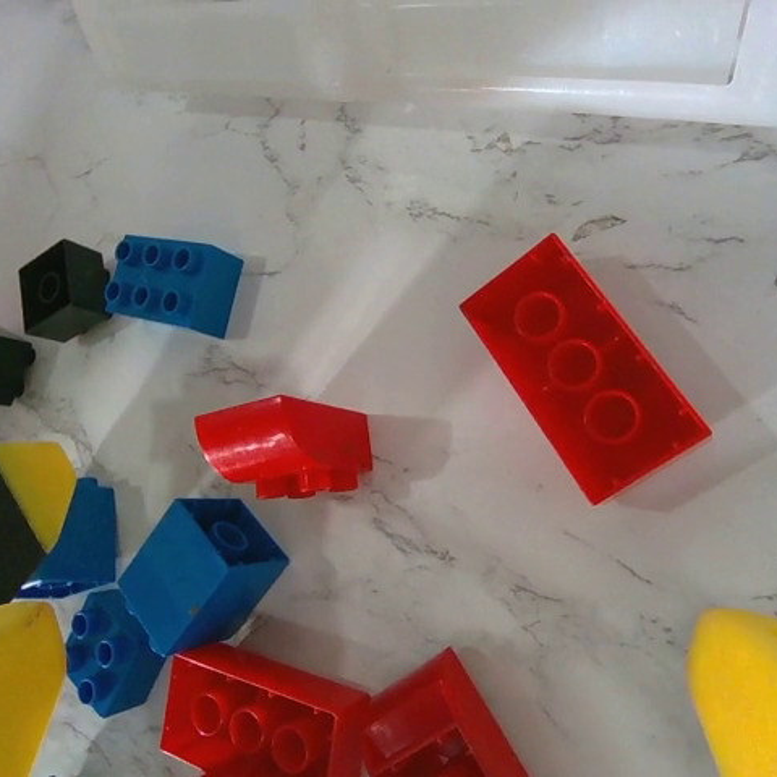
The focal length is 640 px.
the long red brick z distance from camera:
15.9 centimetres
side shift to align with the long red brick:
Right 5.1 centimetres
